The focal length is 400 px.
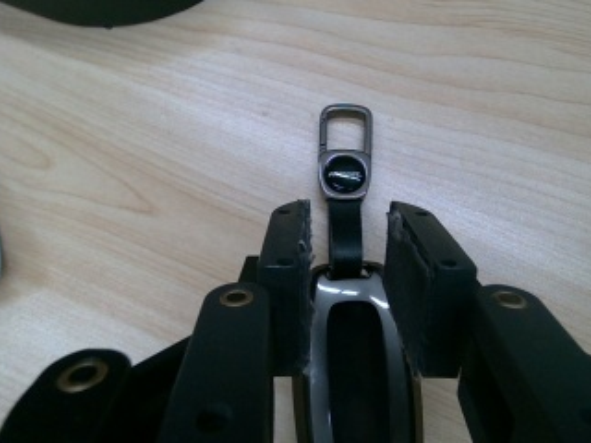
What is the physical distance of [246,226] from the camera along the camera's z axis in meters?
0.16

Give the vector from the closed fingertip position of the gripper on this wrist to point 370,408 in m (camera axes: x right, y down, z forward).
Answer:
(0.005, 0.041, -0.011)

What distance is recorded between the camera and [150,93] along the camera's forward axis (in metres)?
0.17

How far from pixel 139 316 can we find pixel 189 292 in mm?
20

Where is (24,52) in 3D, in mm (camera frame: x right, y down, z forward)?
(-119, -74, 181)

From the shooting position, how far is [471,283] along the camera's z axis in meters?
0.07

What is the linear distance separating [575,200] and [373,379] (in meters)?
0.12

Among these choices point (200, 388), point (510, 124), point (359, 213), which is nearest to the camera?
point (200, 388)

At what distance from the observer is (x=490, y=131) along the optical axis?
0.16m

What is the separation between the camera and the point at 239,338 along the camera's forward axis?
62 mm

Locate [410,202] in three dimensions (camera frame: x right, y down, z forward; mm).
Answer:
(46, -8, 157)

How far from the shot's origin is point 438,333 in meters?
0.08

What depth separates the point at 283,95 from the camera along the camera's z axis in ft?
0.56

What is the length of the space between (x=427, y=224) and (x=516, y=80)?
0.12 meters

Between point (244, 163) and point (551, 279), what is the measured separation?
0.13m

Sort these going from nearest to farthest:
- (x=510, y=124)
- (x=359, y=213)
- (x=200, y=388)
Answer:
(x=200, y=388) < (x=359, y=213) < (x=510, y=124)

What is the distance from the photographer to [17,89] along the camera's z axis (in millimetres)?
176

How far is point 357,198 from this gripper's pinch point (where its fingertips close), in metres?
0.04

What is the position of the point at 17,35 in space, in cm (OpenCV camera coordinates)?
(-12.3, -8.3, 18.3)

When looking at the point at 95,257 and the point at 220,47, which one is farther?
the point at 220,47

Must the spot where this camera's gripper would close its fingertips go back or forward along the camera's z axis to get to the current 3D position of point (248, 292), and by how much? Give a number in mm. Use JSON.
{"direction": "back", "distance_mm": 38}

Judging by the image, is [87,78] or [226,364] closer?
[226,364]

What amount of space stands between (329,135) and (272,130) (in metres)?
0.02

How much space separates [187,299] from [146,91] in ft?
0.30

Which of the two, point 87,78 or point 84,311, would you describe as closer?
point 84,311

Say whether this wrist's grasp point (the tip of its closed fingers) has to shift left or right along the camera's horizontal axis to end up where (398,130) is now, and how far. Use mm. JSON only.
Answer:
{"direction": "right", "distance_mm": 28}

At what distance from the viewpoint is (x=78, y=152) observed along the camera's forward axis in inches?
6.60
